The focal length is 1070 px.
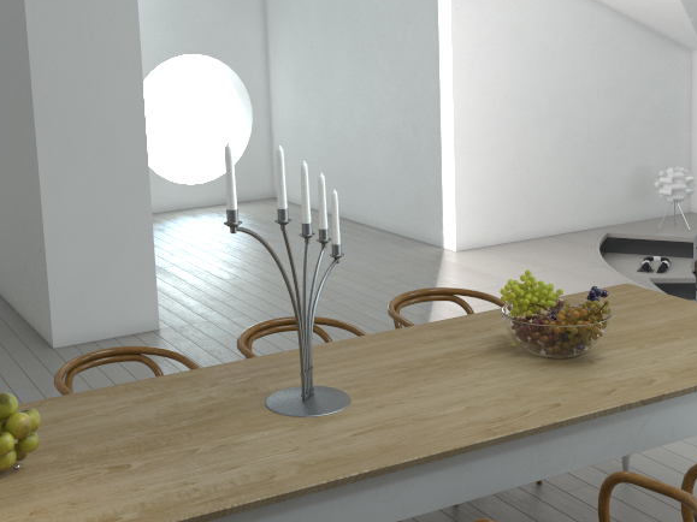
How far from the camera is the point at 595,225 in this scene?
9.52m

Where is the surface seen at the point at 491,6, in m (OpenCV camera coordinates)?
(1.15, -2.04, 8.56)

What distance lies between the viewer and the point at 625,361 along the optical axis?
11.9 ft

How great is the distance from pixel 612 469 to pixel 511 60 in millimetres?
4750

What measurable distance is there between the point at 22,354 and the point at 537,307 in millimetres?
3851

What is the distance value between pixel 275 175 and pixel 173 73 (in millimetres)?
7147

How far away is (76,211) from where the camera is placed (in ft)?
21.3

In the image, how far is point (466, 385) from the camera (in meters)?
3.45

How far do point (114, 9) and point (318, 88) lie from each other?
4.22 meters

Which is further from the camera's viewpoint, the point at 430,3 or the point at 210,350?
the point at 430,3

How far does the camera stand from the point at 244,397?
11.1 feet

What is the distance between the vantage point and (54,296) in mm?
6514

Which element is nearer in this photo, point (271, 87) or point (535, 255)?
point (535, 255)

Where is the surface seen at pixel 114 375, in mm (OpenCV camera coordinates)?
(-1328, 654, 6044)

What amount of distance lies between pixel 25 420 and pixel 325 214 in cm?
112

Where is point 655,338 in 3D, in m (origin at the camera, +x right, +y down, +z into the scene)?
(1.07, 0.27, 3.87)

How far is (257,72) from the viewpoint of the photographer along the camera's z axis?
1126 centimetres

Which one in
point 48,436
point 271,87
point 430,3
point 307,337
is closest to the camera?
point 48,436

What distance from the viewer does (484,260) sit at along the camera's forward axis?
849 centimetres

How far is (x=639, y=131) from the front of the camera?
378 inches

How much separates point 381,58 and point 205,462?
688cm

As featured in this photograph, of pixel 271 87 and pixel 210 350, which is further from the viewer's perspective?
pixel 271 87

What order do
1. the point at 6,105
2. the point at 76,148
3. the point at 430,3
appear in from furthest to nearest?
the point at 430,3
the point at 6,105
the point at 76,148
